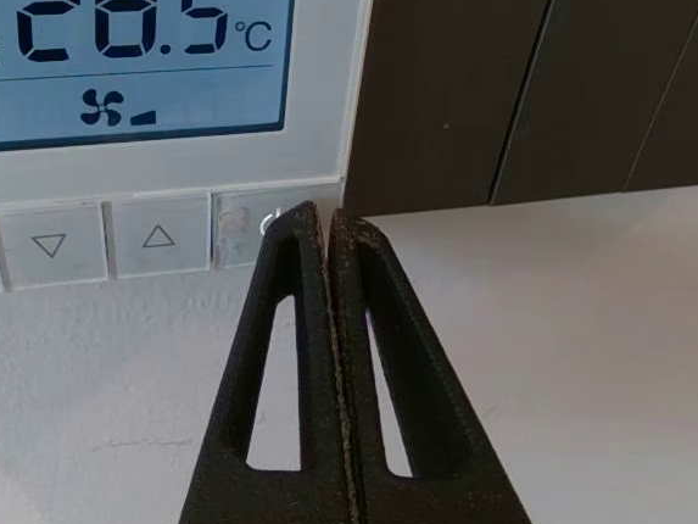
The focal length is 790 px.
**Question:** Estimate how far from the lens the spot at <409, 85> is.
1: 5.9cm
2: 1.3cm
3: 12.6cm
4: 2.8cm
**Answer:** 3: 12.6cm

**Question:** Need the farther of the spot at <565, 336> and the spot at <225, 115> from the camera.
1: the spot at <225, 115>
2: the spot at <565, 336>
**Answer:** 2: the spot at <565, 336>

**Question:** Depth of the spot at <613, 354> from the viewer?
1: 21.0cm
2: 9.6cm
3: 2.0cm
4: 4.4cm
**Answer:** 1: 21.0cm

